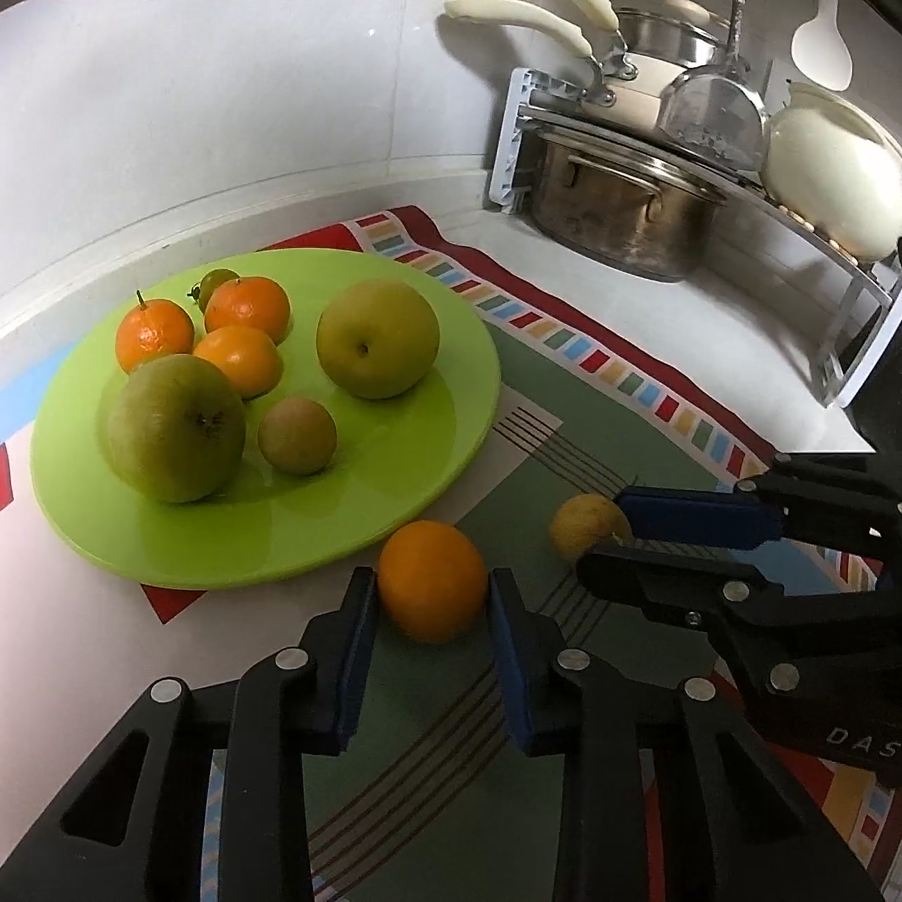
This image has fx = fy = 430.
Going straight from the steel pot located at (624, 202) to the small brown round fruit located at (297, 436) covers 33.7 centimeters.
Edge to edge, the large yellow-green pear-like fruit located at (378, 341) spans 4.8 centimeters.
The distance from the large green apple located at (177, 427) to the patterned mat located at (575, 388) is 18.1 centimeters.
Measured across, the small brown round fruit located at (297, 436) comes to 2.8 centimeters.
